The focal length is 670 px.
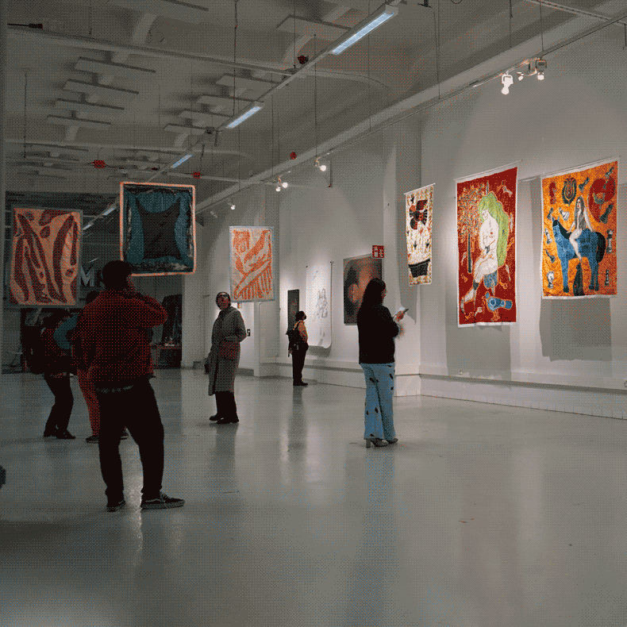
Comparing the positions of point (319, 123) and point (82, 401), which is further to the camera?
point (319, 123)

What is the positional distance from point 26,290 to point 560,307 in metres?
8.88

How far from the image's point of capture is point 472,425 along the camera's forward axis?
28.0ft

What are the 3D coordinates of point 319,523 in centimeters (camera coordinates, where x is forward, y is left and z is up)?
(416, -4, -130)

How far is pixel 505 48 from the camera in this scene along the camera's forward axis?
1056 centimetres

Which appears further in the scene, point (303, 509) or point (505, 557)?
point (303, 509)

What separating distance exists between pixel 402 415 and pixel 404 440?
7.69 feet

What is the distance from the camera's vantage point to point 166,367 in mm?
24766

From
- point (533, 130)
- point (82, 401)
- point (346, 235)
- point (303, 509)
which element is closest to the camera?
point (303, 509)

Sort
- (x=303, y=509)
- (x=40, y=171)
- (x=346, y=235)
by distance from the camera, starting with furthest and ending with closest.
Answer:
(x=40, y=171) → (x=346, y=235) → (x=303, y=509)

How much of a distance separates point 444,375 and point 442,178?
3596 mm

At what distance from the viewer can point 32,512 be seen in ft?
14.7

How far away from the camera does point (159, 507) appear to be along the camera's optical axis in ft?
14.9

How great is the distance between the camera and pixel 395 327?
6734 mm

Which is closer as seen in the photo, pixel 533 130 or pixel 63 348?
pixel 63 348

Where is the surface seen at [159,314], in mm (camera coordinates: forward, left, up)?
(4645, 1063, -8)

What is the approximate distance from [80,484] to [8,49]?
374 inches

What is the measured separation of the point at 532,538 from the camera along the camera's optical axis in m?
3.82

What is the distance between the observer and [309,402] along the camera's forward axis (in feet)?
38.1

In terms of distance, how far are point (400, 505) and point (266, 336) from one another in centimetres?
1446

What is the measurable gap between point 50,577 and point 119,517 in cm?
106

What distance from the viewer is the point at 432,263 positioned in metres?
12.6

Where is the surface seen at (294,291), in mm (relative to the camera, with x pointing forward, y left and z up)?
(17828, 495, 580)
